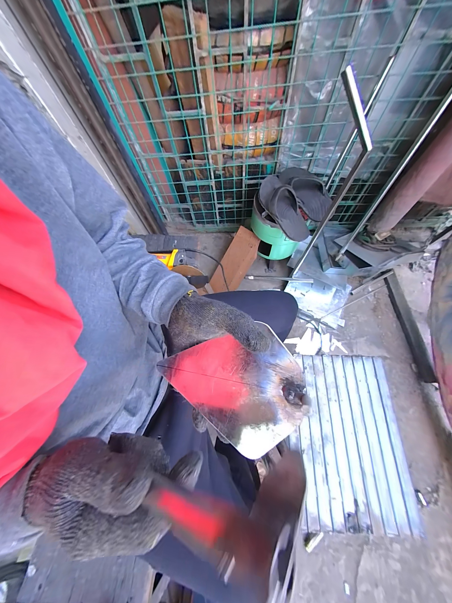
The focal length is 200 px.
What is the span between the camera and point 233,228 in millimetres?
1140

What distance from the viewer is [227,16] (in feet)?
1.619

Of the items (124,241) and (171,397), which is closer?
(124,241)

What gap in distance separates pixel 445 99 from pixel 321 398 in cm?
88.1

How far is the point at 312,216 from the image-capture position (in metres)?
0.675

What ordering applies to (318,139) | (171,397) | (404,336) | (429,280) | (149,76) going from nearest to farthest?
(171,397) → (149,76) → (318,139) → (404,336) → (429,280)

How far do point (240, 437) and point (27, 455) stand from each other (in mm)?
206

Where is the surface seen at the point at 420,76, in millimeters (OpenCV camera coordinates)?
(573, -664, 576)

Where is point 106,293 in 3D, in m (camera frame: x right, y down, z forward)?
(-0.165, -0.012, 0.269)

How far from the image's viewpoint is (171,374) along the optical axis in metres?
0.242

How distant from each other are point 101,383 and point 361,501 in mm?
566

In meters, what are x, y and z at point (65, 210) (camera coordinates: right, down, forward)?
(-0.158, -0.090, 0.193)

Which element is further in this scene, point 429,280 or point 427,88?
point 429,280

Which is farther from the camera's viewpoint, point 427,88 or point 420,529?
point 427,88

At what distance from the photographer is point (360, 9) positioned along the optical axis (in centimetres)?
47.3

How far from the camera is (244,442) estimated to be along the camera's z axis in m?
0.183

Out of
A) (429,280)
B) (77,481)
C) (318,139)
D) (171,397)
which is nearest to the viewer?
(77,481)

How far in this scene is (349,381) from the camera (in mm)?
492

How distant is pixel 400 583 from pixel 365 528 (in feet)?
1.913

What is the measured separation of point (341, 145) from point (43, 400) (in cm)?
110.3

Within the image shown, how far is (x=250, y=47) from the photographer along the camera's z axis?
1.838ft

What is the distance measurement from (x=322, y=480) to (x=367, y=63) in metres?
1.097

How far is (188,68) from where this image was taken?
56.3 centimetres
